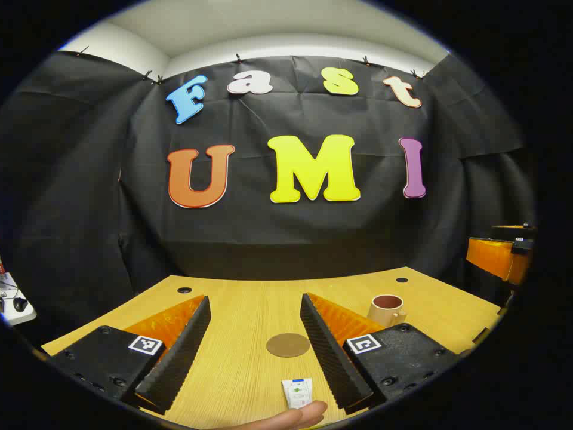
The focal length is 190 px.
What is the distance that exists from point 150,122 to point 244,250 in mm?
758

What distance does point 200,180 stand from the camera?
0.655 meters

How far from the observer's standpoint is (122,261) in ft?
1.645

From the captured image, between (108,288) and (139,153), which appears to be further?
(139,153)

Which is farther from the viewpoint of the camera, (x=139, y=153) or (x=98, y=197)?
(x=139, y=153)

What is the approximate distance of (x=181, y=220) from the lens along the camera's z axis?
0.634 meters

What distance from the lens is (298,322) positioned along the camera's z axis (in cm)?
41.6

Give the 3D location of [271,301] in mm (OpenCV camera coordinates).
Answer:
(-37, 305, 535)

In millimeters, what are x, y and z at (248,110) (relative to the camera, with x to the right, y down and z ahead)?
(-143, -506, 690)

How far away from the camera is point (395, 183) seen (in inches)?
28.45

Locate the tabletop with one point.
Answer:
[237,370]

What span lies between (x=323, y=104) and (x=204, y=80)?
603 mm

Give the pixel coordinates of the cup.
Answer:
[386, 309]

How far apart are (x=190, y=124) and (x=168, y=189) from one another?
339 millimetres

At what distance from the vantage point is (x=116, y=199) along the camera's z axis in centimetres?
50.2

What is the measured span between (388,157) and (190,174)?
826mm

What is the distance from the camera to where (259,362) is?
10.11 inches

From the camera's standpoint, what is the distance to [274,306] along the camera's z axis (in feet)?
1.653
